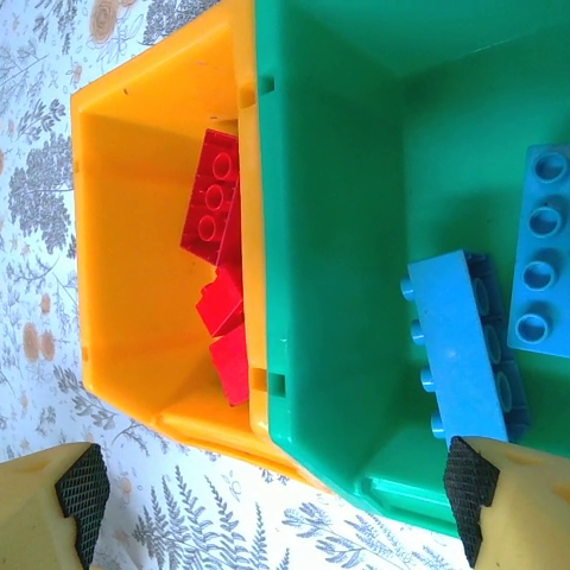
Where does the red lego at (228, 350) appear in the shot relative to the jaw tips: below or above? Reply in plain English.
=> The red lego at (228, 350) appears above the jaw tips in the shot.
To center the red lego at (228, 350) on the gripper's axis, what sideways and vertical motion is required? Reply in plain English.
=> You'd move 2.0 centimetres left and 4.9 centimetres down.
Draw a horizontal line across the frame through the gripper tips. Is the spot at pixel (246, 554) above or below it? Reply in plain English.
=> The spot at pixel (246, 554) appears below the gripper tips in the frame.
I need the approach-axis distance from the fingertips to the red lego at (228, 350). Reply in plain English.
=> I'd say 11.6 centimetres.
